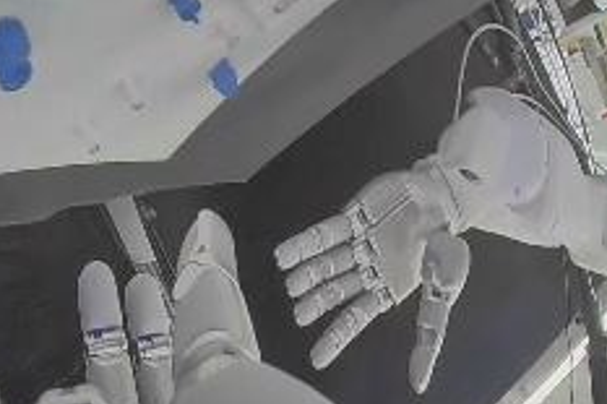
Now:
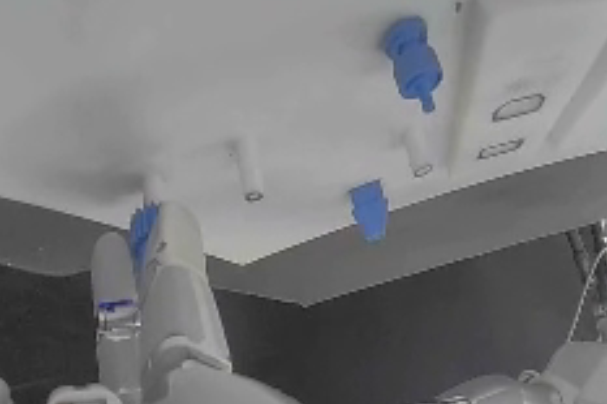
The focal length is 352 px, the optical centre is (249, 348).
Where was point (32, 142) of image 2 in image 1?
[4, 150]
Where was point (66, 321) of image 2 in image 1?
[46, 292]
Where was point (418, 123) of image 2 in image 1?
[221, 19]
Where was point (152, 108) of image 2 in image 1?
[61, 101]
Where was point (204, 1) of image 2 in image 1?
[68, 46]
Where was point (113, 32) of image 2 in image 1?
[32, 81]
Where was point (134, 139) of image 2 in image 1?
[57, 121]
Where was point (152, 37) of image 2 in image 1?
[50, 73]
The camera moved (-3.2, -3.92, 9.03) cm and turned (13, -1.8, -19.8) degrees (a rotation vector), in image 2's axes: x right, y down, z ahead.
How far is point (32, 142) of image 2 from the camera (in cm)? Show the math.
Match in image 1: (4, 150)
Lens distortion: too large to triangulate
Depth ≈ 9.1 cm
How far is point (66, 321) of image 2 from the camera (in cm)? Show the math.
Match in image 1: (46, 292)
Lens distortion: too large to triangulate
Depth ≈ 61.3 cm
